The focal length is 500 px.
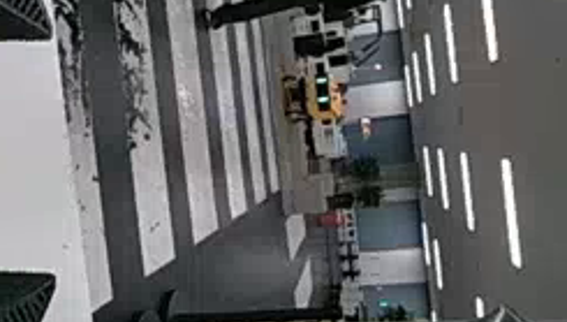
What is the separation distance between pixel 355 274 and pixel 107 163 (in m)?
8.488

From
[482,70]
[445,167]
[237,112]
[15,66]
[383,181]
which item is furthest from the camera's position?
[383,181]

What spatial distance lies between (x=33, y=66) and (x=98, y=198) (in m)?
1.614

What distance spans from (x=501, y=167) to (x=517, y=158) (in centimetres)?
65.3

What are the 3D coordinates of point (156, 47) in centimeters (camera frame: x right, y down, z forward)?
(-72.8, -64.6, 279.0)

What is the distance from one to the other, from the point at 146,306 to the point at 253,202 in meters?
2.491

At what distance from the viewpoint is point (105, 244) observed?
2017 millimetres

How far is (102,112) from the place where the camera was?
2105mm

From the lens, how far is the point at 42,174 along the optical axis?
48.2cm

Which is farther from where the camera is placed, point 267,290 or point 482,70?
point 482,70

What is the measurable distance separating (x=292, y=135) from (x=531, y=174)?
3.240 meters

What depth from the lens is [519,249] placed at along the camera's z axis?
594.3cm

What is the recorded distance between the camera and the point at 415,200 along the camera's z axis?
9.703 m

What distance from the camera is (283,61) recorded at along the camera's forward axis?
7612 millimetres

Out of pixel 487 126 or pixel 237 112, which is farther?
pixel 487 126

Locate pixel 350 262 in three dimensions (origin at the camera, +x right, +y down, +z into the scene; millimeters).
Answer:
(1262, 1975, 9988)

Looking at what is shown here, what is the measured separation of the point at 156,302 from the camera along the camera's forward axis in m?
2.443

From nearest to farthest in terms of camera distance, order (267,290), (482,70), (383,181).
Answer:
(267,290) → (482,70) → (383,181)

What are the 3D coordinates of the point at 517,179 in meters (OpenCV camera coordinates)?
(2.523, 0.199, 5.786)

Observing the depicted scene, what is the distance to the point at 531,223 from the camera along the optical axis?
5.492 m

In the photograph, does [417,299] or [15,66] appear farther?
[417,299]

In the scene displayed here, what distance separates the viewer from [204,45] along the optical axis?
375.2cm

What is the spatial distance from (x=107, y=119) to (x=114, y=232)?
49.5 centimetres
